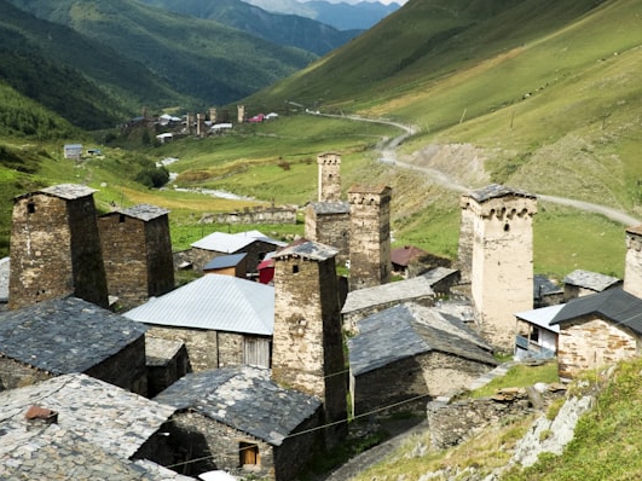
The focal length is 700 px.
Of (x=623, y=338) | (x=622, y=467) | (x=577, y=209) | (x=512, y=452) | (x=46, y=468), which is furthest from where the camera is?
(x=577, y=209)

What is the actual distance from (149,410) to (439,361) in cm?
1237

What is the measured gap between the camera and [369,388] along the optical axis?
97.9 ft

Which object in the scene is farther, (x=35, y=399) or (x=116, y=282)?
(x=116, y=282)

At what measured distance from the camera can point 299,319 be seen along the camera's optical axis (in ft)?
89.0

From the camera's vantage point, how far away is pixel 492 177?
7364 centimetres

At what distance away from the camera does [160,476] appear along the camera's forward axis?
70.2ft

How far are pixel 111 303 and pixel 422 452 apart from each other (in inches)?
902

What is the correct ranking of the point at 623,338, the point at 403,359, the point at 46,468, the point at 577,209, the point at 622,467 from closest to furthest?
the point at 622,467, the point at 46,468, the point at 623,338, the point at 403,359, the point at 577,209

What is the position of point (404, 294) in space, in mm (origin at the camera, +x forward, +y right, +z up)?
(41609, 4887, -3140)

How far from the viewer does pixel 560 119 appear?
3150 inches

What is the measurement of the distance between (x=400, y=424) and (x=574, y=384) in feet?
48.0

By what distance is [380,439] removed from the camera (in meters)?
28.1

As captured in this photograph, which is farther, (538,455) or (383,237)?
(383,237)

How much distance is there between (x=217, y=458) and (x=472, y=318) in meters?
17.1

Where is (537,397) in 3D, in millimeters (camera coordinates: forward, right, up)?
(18447, 5562, -4017)

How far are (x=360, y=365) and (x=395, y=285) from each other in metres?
13.8

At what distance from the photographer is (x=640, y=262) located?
30113 mm

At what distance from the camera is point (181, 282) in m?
50.9

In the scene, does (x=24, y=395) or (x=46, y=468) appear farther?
(x=24, y=395)

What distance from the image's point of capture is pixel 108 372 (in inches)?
1096

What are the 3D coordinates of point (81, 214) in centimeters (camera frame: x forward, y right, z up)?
(3251, -1123, 122)

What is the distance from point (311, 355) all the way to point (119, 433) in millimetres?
7946
